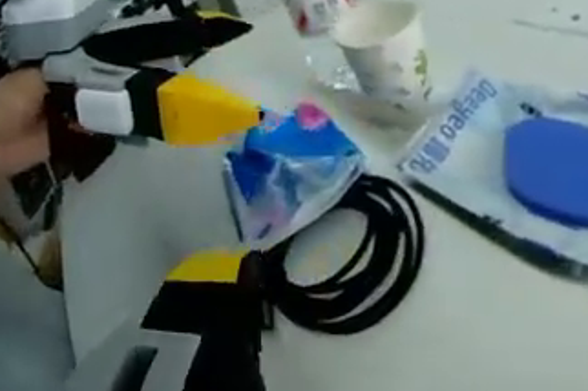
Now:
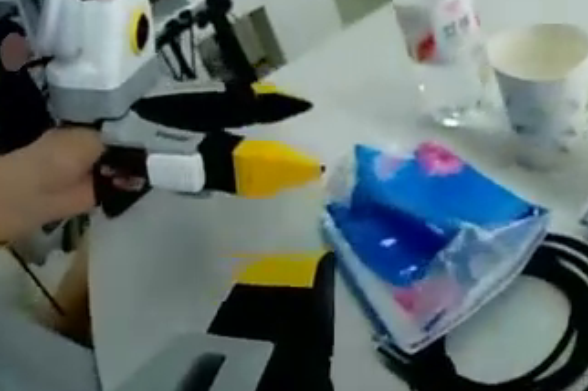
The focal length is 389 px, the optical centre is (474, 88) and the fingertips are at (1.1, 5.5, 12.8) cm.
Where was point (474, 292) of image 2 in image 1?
[299, 213]
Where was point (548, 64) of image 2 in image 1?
[375, 34]
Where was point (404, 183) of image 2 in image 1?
[277, 134]
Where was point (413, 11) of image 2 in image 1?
out of view
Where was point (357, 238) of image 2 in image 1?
[241, 178]
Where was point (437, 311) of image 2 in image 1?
[267, 224]
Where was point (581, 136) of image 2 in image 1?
[418, 96]
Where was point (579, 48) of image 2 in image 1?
[400, 20]
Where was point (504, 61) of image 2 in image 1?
[345, 32]
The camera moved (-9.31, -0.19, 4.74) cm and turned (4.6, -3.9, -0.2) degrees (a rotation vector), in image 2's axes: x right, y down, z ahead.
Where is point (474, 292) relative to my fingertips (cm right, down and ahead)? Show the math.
Match in image 1: (299, 213)
Lens distortion: too large to triangulate
Estimated depth ~ 16.0 cm
Right of the camera ~ 0.0 cm
Down from the camera ~ 9.3 cm
From the fingertips = (right, down, depth) - fingertips = (0.0, 9.3, 16.0) - (1.1, 5.5, 12.8) = (-1.1, 3.8, 3.2) cm
Between the fingers? no
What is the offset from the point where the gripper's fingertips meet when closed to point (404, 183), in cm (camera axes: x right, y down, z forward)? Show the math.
Match in image 1: (277, 134)
Lens distortion: too large to triangulate
Estimated depth ~ 24.3 cm
Right of the camera ~ -4.6 cm
Down from the camera ~ 6.2 cm
From the fingertips = (right, down, depth) - fingertips = (-4.6, 6.2, 24.3) - (1.1, 5.5, 12.8) = (-5.7, 0.7, 11.5) cm
Between the fingers? no
